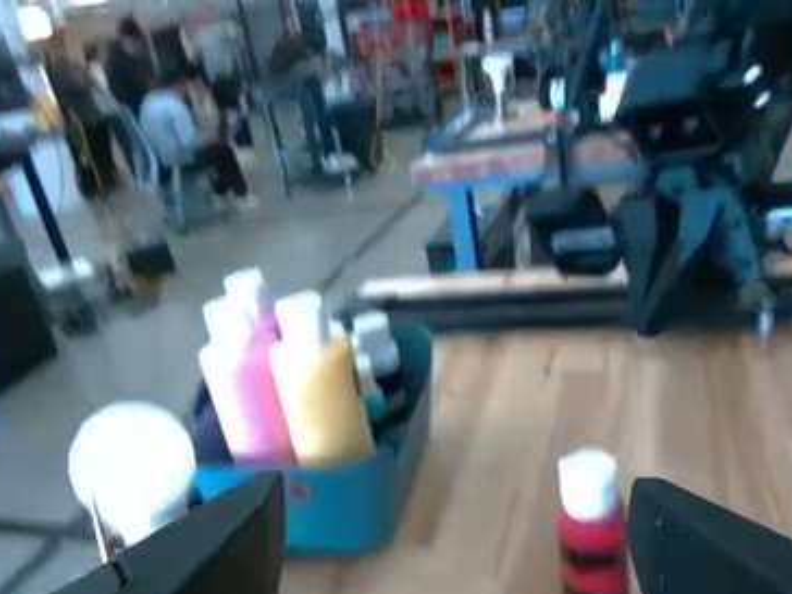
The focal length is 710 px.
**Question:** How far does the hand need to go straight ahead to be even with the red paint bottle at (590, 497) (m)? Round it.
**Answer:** About 0.19 meters.

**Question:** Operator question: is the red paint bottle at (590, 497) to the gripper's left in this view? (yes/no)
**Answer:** No

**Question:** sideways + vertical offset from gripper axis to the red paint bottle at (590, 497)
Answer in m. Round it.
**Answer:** Right 0.08 meters, down 0.10 meters.

